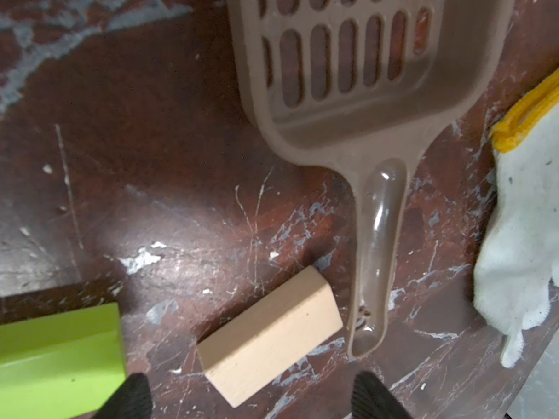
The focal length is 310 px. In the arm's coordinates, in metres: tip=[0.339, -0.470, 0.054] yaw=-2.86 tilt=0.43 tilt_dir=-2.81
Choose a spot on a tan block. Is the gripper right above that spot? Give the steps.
Tan block: pixel (273, 334)
Where the gripper would land: (213, 308)
Gap right in the picture ≈ 0.020 m
Gap up in the picture ≈ -0.008 m
Picture right, in the arm's axes = (cos(yaw), sin(yaw)) = (cos(-2.86), sin(-2.86)) = (-0.961, -0.278)
Picture up, in the arm's axes = (-sin(yaw), cos(yaw)) = (0.278, -0.961)
Move = gap right · picture right + gap up · picture up = 0.020 · (-0.961, -0.278) + (-0.008) · (0.278, -0.961) = (-0.021, 0.002) m
Goal = tip + move = (0.339, -0.470) + (-0.021, 0.002) = (0.318, -0.468) m
Distance to move = √((-0.021)² + 0.002²) = 0.021 m
Lined up (within 0.02 m)? 0.021 ≥ 0.02, so no
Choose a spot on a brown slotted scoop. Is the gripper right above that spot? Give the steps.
Brown slotted scoop: pixel (353, 93)
Where the gripper would land: (213, 308)
Gap right in the picture ≈ 0.055 m
Gap up in the picture ≈ 0.075 m
Picture right, in the arm's axes = (cos(yaw), sin(yaw)) = (cos(-2.86), sin(-2.86)) = (-0.961, -0.278)
Picture up, in the arm's axes = (-sin(yaw), cos(yaw)) = (0.278, -0.961)
Move = gap right · picture right + gap up · picture up = 0.055 · (-0.961, -0.278) + 0.075 · (0.278, -0.961) = (-0.032, -0.087) m
Goal = tip + move = (0.339, -0.470) + (-0.032, -0.087) = (0.307, -0.557) m
Distance to move = √((-0.032)² + (-0.087)²) = 0.093 m
Lined up (within 0.02 m)? 0.093 ≥ 0.02, so no
